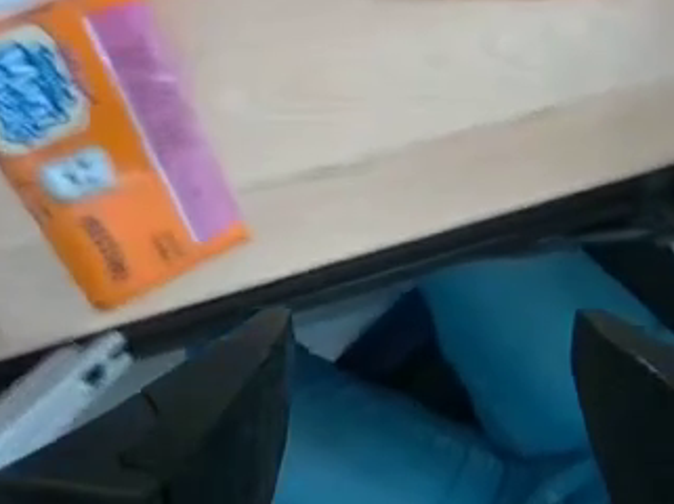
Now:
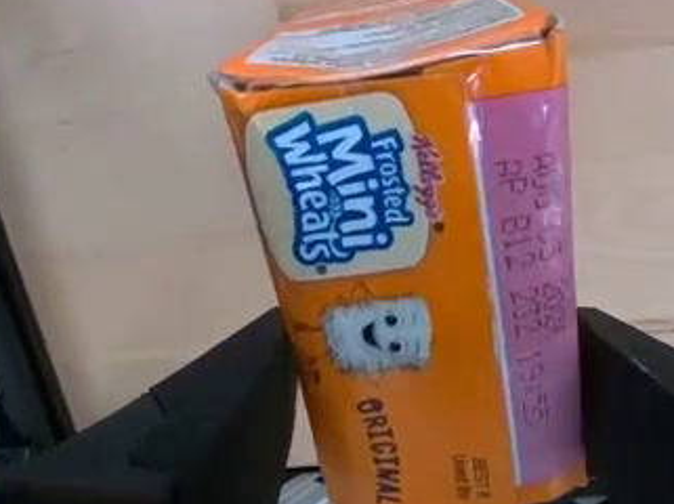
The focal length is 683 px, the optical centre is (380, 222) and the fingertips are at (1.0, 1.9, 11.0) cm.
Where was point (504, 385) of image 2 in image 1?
[166, 182]
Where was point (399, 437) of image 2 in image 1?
[113, 235]
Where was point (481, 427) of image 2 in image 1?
[160, 212]
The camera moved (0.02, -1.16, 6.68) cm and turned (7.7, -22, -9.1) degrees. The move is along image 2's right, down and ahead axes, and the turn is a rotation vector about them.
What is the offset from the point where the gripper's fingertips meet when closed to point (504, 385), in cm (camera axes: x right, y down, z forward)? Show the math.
Match in image 1: (166, 182)
Lens distortion: small
Corrected for the turn = (166, 182) rotated by (-7.7, 22, 9.1) degrees = (436, 263)
Shift in y = 263 - 385 = -122 px
Pixels from centre = 263 - 222 = 41 px
Depth = (focal length * move down - pixels from centre * move ahead) / shift = (683 * (-1.16) - 41 * 6.68) / (-122) = (-792.28 - 273.88) / (-122) = -1066.16 / (-122) = 8.7 cm
Right of the camera = (x - centre x) * depth / focal length = (504 - 380) * 8.7 / 683 = 1.6 cm
Down from the camera = (y - centre y) * depth / focal length = (385 - 222) * 8.7 / 683 = 2.1 cm
Offset = (right, down, depth) - fingertips = (1.6, 2.1, 8.7) - (1.0, 1.9, 11.0) = (0.6, 0.2, -2.3) cm
If I closed now, would that point be between the fingertips? yes
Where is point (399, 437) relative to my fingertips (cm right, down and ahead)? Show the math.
Match in image 1: (113, 235)
Lens distortion: small
Corrected for the turn = (113, 235) rotated by (-7.7, 22, 9.1) degrees = (380, 304)
Shift in y = 304 - 437 = -133 px
Pixels from centre = 304 - 222 = 82 px
Depth = (focal length * move down - pixels from centre * move ahead) / shift = (683 * (-1.16) - 82 * 6.68) / (-133) = (-792.28 - 547.76) / (-133) = -1340.04 / (-133) = 10.1 cm
Right of the camera = (x - centre x) * depth / focal length = (399 - 380) * 10.1 / 683 = 0.3 cm
Down from the camera = (y - centre y) * depth / focal length = (437 - 222) * 10.1 / 683 = 3.2 cm
Offset = (right, down, depth) - fingertips = (0.3, 3.2, 10.1) - (1.0, 1.9, 11.0) = (-0.7, 1.3, -0.9) cm
If I closed now, would that point be between the fingertips? yes
